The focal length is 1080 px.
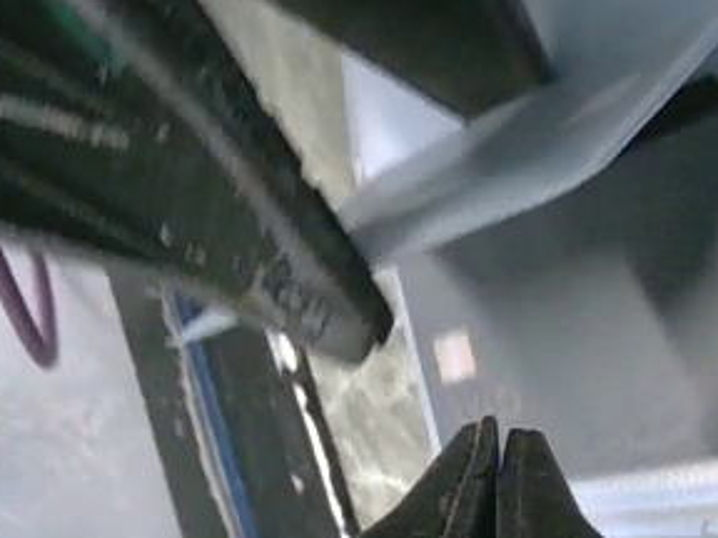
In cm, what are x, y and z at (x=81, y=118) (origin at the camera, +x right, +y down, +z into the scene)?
(-3.3, -1.8, 13.9)

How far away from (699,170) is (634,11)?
34 millimetres

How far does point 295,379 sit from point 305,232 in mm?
182

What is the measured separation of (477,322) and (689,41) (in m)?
0.090

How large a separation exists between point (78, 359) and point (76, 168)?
13.80 inches

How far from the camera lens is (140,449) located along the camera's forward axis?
42.9cm

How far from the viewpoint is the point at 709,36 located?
0.161m

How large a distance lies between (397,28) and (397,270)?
0.086 metres

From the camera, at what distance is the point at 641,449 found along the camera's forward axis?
0.193 m

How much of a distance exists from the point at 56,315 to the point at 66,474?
83mm

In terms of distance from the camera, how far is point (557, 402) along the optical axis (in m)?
0.213

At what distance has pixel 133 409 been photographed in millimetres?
431

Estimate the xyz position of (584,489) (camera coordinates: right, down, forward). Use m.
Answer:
(0.045, 0.044, 0.209)

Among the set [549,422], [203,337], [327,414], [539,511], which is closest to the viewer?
[539,511]

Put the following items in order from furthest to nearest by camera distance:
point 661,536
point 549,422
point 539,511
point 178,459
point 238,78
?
1. point 178,459
2. point 549,422
3. point 661,536
4. point 238,78
5. point 539,511

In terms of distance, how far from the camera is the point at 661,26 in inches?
6.85

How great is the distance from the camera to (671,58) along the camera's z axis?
160 millimetres

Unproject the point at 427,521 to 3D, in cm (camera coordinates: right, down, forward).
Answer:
(0.7, 2.4, 10.2)

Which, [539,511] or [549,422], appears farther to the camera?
[549,422]

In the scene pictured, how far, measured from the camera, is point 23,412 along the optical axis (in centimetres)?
58.4

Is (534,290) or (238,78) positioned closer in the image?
(238,78)

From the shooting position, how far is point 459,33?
17.8 cm

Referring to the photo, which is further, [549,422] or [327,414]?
[327,414]
